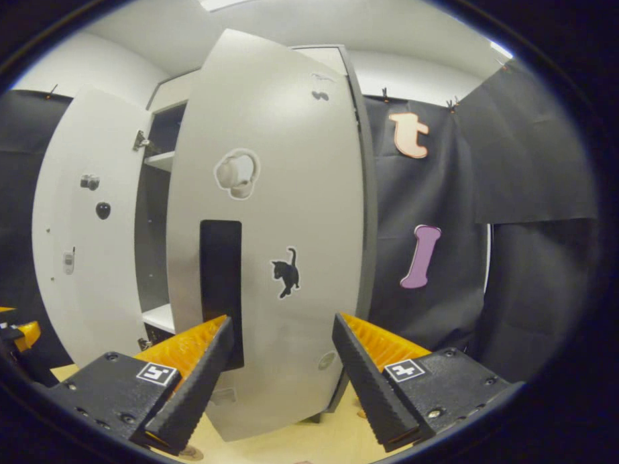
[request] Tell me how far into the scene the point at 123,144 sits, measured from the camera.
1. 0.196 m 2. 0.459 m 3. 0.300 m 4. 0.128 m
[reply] 3. 0.300 m
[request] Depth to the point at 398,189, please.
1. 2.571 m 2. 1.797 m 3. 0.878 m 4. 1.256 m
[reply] 3. 0.878 m
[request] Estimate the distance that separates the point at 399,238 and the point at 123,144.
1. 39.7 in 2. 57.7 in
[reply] 1. 39.7 in
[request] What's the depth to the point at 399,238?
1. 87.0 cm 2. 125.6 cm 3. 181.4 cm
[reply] 1. 87.0 cm
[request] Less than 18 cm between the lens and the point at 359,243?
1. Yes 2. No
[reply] 2. No
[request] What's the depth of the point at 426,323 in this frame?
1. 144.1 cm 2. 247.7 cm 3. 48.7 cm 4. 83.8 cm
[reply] 4. 83.8 cm
